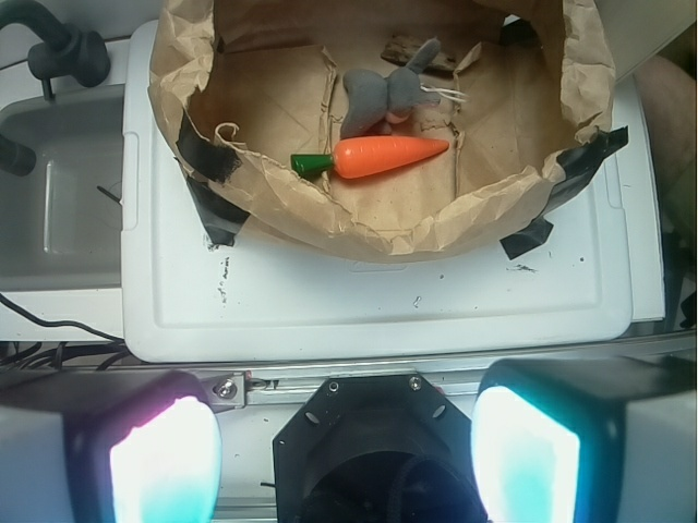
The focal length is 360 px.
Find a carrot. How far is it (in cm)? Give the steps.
Position in the image: (362, 157)
Endpoints: (367, 137), (374, 173)
Size in the image = sqrt((374 - 367)^2 + (173 - 137)^2) = 37 px
Actual size ≈ 2.7 cm
Depth = focal length * actual size / size in the image = 360 * 2.7 / 37 = 26.3 cm
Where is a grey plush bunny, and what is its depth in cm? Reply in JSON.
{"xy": [382, 102], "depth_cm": 26.0}
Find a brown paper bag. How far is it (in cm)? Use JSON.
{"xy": [248, 95], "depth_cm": 28.8}
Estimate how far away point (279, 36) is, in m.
0.286
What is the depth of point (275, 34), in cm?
28.5
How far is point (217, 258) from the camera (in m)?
0.285
